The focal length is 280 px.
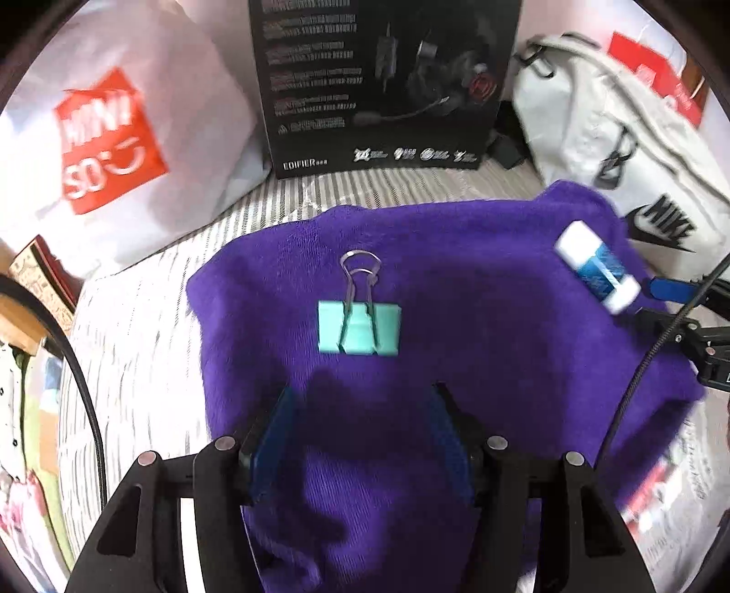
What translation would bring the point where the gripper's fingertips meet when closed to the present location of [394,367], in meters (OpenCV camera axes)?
(0.018, -0.008, 0.015)

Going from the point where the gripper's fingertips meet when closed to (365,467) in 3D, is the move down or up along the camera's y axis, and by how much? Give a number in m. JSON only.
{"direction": "down", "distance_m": 0.038}

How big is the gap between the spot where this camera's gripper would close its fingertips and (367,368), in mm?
17

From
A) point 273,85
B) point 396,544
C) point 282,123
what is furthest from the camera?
point 282,123

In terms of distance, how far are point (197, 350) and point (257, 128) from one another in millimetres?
187

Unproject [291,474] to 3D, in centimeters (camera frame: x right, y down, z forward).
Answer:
(-3.2, 7.5, 11.5)

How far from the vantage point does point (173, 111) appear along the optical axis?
0.099m

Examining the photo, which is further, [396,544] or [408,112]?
[408,112]

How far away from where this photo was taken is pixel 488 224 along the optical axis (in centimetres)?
17.2

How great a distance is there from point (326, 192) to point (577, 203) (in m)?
0.230

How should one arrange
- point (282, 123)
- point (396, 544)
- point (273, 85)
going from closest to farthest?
point (396, 544) < point (273, 85) < point (282, 123)

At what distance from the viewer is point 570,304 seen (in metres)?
0.166

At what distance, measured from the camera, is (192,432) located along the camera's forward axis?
131mm

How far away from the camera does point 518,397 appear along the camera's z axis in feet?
0.448

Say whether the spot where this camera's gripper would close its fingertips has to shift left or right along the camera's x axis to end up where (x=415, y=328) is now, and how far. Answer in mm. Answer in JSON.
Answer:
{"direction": "right", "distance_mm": 31}

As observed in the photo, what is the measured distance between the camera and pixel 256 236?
0.487ft

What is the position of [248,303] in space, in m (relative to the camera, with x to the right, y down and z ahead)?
(-0.059, -0.007, 0.140)

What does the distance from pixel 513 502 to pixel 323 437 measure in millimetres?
98

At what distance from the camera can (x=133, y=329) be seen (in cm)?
16.1

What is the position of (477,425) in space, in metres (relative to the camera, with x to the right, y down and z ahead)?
(0.038, 0.036, 0.081)

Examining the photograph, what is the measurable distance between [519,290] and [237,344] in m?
0.177

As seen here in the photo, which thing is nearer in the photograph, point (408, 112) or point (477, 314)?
point (477, 314)

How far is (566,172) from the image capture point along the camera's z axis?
0.196 metres

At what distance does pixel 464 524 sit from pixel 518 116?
0.383 m

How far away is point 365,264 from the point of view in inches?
6.66

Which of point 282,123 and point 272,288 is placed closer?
point 272,288
